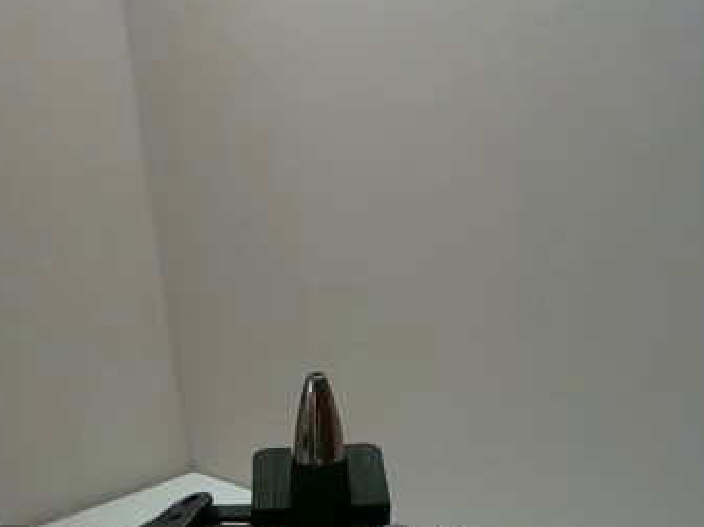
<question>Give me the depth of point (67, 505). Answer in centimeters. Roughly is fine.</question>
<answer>Around 91 centimeters</answer>
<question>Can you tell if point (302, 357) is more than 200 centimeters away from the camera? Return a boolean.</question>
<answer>False</answer>
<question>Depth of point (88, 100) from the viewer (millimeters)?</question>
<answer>Around 910 millimeters</answer>
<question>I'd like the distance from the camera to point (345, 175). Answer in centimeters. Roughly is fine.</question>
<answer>Around 74 centimeters</answer>
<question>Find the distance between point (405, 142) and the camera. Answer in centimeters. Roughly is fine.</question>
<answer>Around 68 centimeters</answer>
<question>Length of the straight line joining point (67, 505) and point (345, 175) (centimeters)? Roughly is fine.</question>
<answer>Around 51 centimeters</answer>
